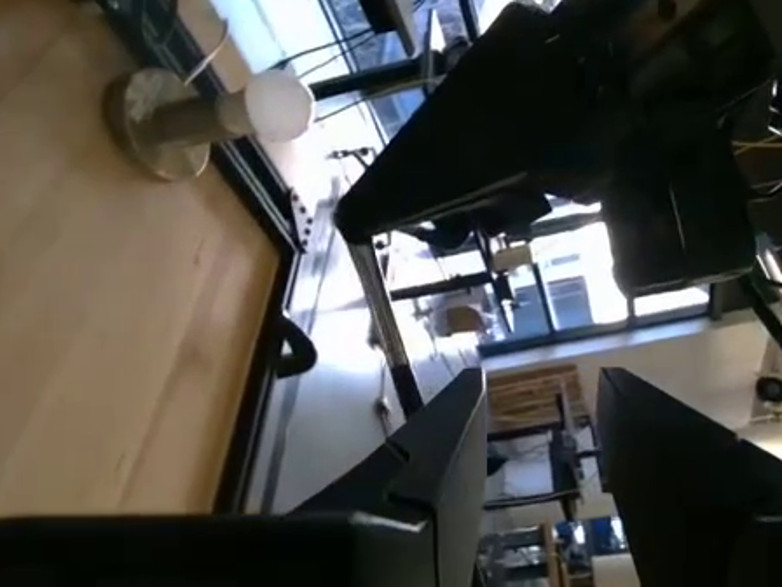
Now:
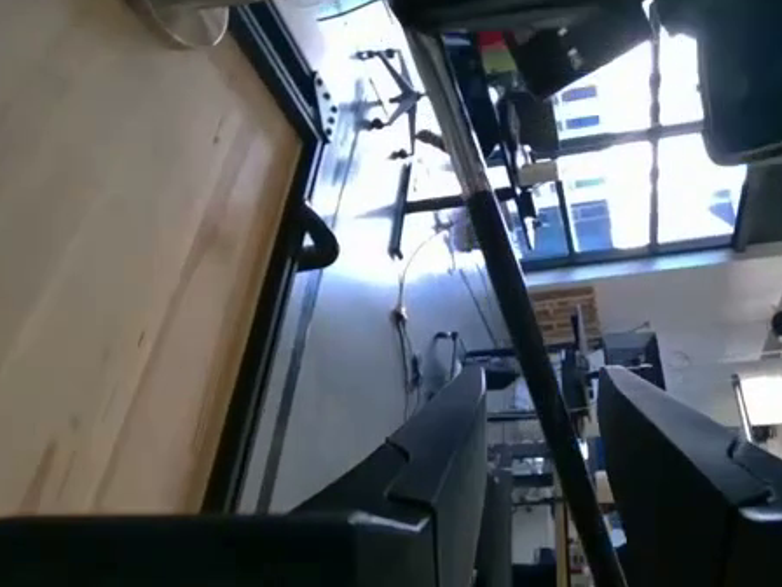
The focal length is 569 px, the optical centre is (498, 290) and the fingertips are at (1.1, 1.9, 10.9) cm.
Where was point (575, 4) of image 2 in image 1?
[496, 187]
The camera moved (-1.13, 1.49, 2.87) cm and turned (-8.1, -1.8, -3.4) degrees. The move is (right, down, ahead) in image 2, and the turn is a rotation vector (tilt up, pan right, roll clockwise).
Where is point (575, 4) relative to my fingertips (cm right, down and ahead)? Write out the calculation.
Match in image 1: (496, 187)
Lens distortion: small
With the camera's turn undone = (496, 187) rotated by (8.1, 1.8, 3.4) degrees = (523, 102)
Shift in y = 102 - 4 = 98 px
Pixels from centre = 102 - 290 = -188 px
Depth = (focal length · move down - pixels from centre · move ahead) / shift = (569 · 1.49 - (-188) · 2.87) / 98 = (847.81 - (-539.56)) / 98 = 1387.37 / 98 = 14.2 cm
Right of the camera = (x - centre x) · depth / focal length = (575 - 498) · 14.2 / 569 = 1.9 cm
Down from the camera = (y - centre y) · depth / focal length = (4 - 290) · 14.2 / 569 = -7.1 cm
From the fingertips = (right, down, depth) - fingertips = (1.9, -7.1, 14.2) - (1.1, 1.9, 10.9) = (0.8, -9.0, 3.3) cm
Between the fingers? no
